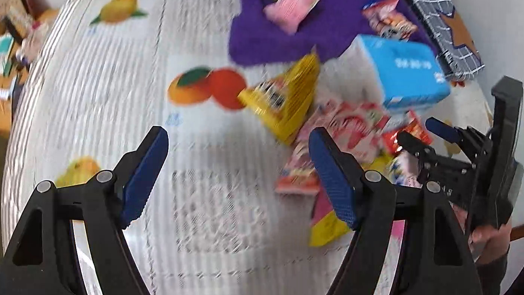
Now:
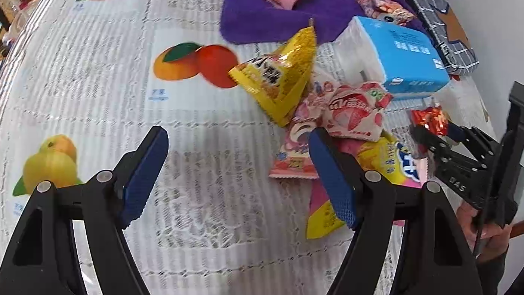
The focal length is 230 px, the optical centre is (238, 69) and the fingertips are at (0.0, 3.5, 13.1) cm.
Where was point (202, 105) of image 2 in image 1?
[214, 128]
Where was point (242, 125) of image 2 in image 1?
[250, 146]
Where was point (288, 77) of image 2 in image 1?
[292, 101]
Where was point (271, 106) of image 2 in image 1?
[277, 127]
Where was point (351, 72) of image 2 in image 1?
[353, 90]
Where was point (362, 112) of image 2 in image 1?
[361, 132]
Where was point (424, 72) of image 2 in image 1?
[424, 88]
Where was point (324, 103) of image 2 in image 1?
[326, 122]
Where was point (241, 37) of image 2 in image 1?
[249, 59]
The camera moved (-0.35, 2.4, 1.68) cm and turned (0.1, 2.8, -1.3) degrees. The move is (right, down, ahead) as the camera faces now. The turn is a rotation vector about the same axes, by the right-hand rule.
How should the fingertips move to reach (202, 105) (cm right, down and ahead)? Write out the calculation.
Same point in image 1: (214, 128)
Lens distortion: small
Without the rotation = (214, 128) rotated by (-0.1, -2.8, 1.3) degrees = (201, 128)
Disparity in y = 128 - 105 = 23 px
Pixels from centre = 128 - 69 = 59 px
Depth = (focal length * move down - pixels from centre * move ahead) / disparity = (230 * 2.4 - 59 * 1.68) / 23 = (552 - 99.12) / 23 = 452.88 / 23 = 19.7 cm
Right of the camera = (x - centre x) * depth / focal length = (202 - 238) * 19.7 / 230 = -3.1 cm
Down from the camera = (y - centre y) * depth / focal length = (105 - 69) * 19.7 / 230 = 3.1 cm
Offset = (right, down, depth) - fingertips = (-3.1, 3.1, 19.7) - (0.0, 3.5, 13.1) = (-3.1, -0.4, 6.6) cm
Is that point where the fingertips would close? no
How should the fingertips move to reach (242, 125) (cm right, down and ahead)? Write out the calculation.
Same point in image 1: (250, 146)
Lens distortion: too large to triangulate
Depth: about 19.0 cm
Right of the camera = (x - centre x) * depth / focal length = (242 - 238) * 19.0 / 230 = 0.3 cm
Down from the camera = (y - centre y) * depth / focal length = (125 - 69) * 19.0 / 230 = 4.6 cm
Offset = (right, down, depth) - fingertips = (0.3, 4.6, 19.0) - (0.0, 3.5, 13.1) = (0.3, 1.1, 5.9) cm
Is that point where the fingertips would close? no
